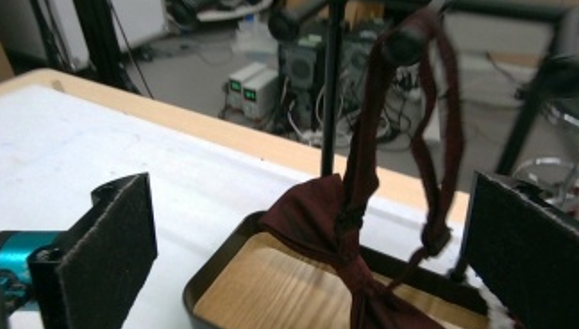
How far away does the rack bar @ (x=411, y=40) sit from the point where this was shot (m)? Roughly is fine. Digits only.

0.12

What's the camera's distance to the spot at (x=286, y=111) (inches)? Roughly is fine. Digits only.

66

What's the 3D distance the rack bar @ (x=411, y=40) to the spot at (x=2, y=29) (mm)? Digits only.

2473

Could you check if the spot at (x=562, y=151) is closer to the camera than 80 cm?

No.

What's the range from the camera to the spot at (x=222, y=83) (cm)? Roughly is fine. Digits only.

206

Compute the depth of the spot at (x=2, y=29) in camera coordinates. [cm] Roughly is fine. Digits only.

195

